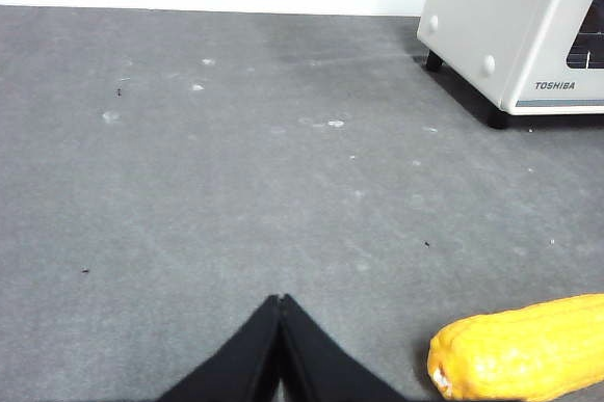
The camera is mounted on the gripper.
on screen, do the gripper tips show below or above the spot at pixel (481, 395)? The gripper tips appear above the spot at pixel (481, 395) in the 2D image.
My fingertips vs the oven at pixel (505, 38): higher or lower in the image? The fingertips are lower in the image.
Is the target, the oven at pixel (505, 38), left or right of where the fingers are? For the oven at pixel (505, 38), it's right.
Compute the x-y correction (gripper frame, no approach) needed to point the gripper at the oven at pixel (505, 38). Move the gripper 0.20 m right and 0.07 m up.
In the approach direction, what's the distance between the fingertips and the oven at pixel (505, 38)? Estimated 0.35 m.
